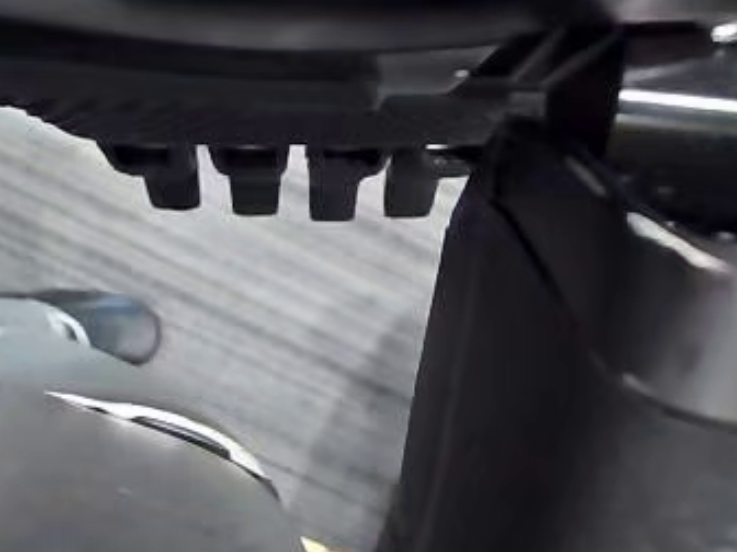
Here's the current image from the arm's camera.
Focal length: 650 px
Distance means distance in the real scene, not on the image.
point-to-point distance the spot at pixel x=316, y=474–the spot at pixel x=310, y=62 = 59 centimetres
the spot at pixel x=134, y=518 depth value = 11 centimetres
estimated depth of the spot at pixel x=290, y=123 = 8 centimetres
proximity winner the spot at pixel x=316, y=474 vs the spot at pixel x=310, y=62 = the spot at pixel x=310, y=62
the spot at pixel x=165, y=86 observed depth = 6 centimetres
closer to camera (the spot at pixel x=126, y=156 vs the spot at pixel x=200, y=397) = the spot at pixel x=126, y=156
3D dist the spot at pixel x=134, y=518 to the spot at pixel x=290, y=123 = 7 centimetres
